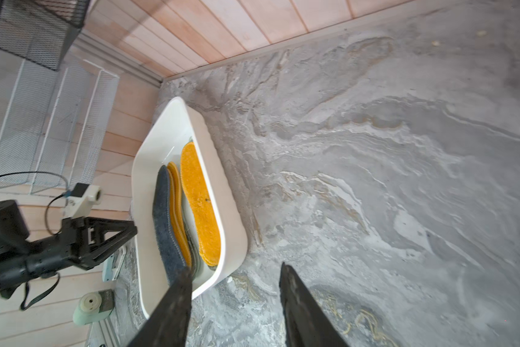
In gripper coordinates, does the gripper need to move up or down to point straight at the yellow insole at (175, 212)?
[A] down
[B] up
A
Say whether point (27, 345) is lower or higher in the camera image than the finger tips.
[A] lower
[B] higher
A
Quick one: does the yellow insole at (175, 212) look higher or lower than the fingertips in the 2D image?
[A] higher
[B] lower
A
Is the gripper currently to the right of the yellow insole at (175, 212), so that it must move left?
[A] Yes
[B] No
A
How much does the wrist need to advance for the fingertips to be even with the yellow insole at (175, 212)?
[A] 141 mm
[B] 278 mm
B
